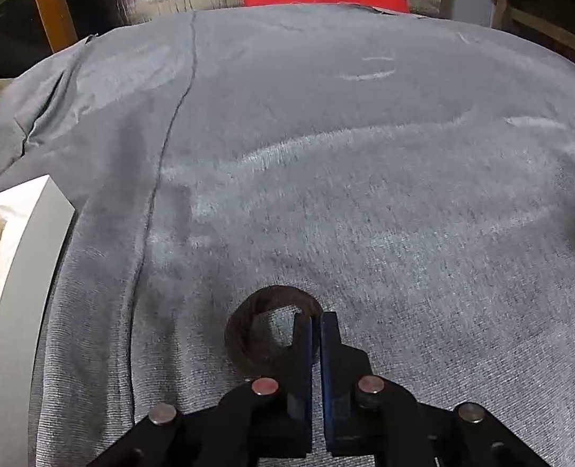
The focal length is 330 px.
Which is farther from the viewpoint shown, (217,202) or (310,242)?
(217,202)

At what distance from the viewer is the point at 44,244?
179mm

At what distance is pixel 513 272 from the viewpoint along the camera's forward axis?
0.479ft

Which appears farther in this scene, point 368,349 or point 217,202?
point 217,202

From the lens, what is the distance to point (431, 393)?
0.388 feet

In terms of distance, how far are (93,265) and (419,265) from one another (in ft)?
0.625

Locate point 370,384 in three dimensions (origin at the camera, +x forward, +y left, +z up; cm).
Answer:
(7.9, -2.2, -4.1)

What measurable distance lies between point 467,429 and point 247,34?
584mm

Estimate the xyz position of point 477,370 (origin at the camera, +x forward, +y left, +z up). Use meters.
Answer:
(0.119, -0.085, -0.062)

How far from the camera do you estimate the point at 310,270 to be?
0.170m

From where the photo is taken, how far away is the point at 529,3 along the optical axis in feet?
2.067

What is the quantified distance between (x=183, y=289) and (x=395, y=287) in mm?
115

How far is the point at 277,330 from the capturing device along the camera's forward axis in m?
0.148

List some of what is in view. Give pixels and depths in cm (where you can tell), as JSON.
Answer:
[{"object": "dark brown ring-shaped bangle", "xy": [251, 325]}, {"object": "white tray", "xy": [18, 298]}, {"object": "grey cloth", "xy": [362, 192], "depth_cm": 20.3}]

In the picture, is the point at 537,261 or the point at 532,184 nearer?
the point at 537,261

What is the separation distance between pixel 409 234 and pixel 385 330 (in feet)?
0.201

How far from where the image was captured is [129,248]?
197 millimetres

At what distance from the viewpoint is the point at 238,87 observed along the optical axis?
34.9cm
